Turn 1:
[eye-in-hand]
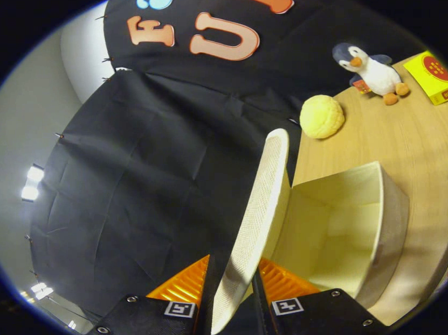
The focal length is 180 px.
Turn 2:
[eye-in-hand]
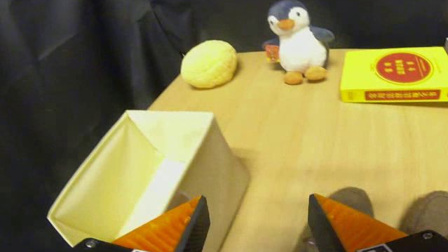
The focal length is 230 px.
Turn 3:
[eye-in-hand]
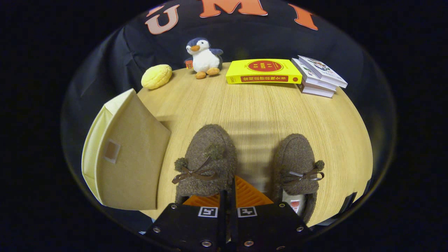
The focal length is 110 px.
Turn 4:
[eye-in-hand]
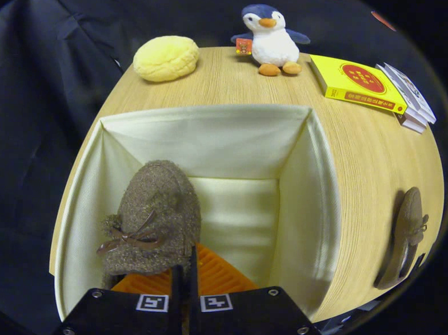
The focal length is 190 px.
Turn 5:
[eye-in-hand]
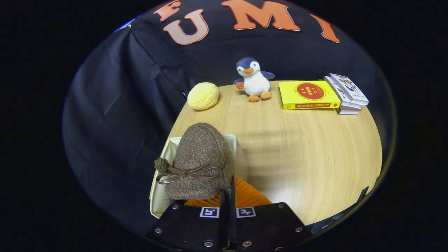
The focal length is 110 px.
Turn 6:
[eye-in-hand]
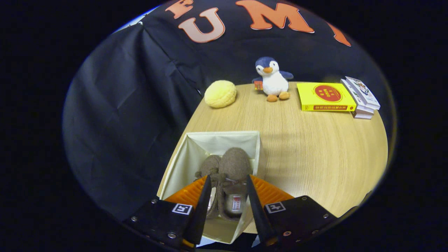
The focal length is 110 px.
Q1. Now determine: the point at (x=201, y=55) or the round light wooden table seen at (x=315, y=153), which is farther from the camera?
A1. The point at (x=201, y=55)

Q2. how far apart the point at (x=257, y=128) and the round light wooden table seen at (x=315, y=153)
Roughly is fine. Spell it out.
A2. Twenty-four centimetres

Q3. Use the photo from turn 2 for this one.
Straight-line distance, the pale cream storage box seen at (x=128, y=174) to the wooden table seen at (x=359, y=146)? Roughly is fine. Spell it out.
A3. Forty-two centimetres

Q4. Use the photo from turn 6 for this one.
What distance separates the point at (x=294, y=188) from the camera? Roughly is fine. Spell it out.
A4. Twenty-five centimetres

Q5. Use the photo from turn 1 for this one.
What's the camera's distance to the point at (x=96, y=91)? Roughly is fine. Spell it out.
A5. Eighty-six centimetres

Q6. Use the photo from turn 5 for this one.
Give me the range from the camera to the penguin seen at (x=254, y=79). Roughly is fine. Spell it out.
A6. Forty-four centimetres

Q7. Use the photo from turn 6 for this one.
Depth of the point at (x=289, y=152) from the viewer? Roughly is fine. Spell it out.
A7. Thirty-two centimetres

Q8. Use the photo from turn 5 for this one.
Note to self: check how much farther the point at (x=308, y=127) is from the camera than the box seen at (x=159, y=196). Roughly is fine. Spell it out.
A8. Thirteen centimetres

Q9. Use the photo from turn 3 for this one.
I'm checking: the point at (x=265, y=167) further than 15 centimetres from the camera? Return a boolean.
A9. True

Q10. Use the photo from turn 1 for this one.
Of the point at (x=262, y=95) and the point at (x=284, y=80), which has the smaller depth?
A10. The point at (x=284, y=80)

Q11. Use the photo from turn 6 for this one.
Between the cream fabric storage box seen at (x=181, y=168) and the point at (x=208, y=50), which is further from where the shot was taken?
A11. The point at (x=208, y=50)

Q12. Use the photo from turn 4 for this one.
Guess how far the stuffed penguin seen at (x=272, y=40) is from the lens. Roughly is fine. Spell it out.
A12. Thirty-two centimetres

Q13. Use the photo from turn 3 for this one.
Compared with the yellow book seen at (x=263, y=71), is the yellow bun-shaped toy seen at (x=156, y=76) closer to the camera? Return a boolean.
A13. False

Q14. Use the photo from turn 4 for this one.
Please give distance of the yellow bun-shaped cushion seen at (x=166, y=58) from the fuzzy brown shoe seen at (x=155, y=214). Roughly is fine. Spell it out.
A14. Thirty-nine centimetres

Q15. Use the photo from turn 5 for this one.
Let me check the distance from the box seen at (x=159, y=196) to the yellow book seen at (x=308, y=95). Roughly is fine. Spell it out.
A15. Sixty-five centimetres

